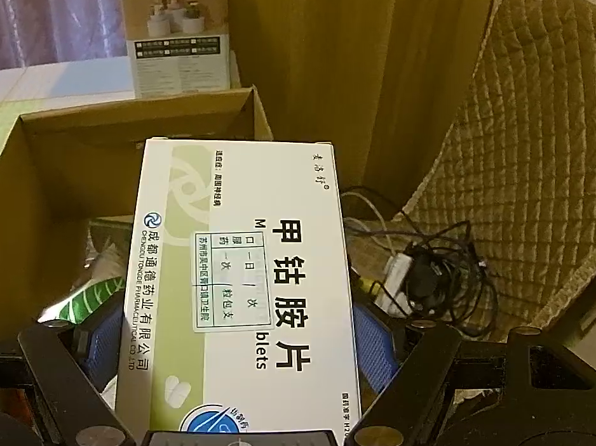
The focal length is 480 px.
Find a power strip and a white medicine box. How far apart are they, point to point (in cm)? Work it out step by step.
Power strip: pixel (396, 281), depth ~ 67.9 cm
White medicine box: pixel (241, 269), depth ~ 13.3 cm
Difference across the image ~ 26.3 cm
Depth difference = 67.9 - 13.3 = 54.6 cm
Straight-line distance = sqrt(difference across the image**2 + depth difference**2) = sqrt(26.3**2 + 54.6**2) = 60.6 cm
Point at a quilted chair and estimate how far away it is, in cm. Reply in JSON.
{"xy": [558, 155], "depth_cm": 52.1}
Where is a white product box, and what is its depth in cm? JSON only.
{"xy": [177, 28], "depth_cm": 56.1}
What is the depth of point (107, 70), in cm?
70.2
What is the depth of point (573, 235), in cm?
48.3
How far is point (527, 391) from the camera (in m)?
0.061
